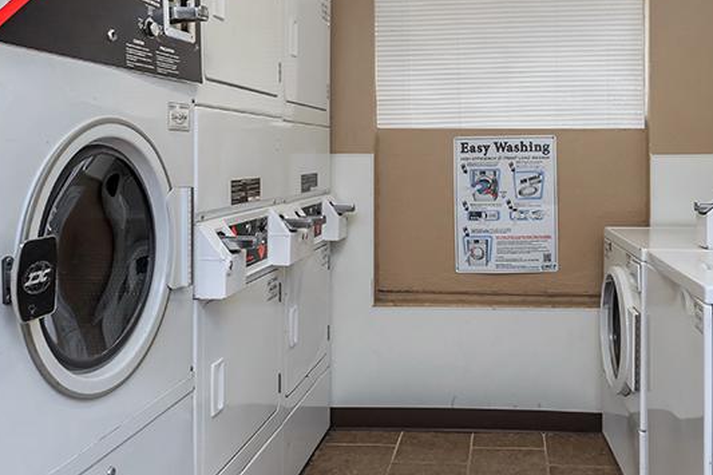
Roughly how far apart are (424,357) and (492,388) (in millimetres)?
363

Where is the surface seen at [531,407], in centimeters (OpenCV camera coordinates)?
(87, 81, 323)

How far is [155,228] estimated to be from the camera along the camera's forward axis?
5.51ft

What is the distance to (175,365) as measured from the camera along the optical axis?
180 centimetres

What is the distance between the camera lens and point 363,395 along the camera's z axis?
340 cm

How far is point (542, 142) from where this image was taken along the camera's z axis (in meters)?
3.12

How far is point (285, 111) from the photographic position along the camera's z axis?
8.29 feet

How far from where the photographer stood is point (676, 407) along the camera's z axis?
1861 millimetres

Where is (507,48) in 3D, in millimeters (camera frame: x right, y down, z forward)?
(755, -937, 3098)

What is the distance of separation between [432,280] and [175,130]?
1.86 m

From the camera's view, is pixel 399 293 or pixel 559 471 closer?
pixel 559 471

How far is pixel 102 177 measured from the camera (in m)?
1.48

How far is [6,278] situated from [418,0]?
8.12ft

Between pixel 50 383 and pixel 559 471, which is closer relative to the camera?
pixel 50 383

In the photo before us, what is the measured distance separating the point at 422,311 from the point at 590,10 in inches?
67.0

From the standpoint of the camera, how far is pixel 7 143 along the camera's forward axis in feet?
3.93

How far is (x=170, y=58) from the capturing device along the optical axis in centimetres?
163

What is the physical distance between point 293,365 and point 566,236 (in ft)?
4.64

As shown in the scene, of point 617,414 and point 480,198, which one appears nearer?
point 617,414

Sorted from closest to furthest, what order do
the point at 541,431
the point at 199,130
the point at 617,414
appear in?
the point at 199,130
the point at 617,414
the point at 541,431

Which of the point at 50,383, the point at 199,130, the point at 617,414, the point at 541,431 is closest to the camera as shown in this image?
the point at 50,383

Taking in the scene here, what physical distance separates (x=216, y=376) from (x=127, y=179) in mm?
694

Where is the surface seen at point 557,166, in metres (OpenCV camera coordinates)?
(1.00, -0.35, 3.12)
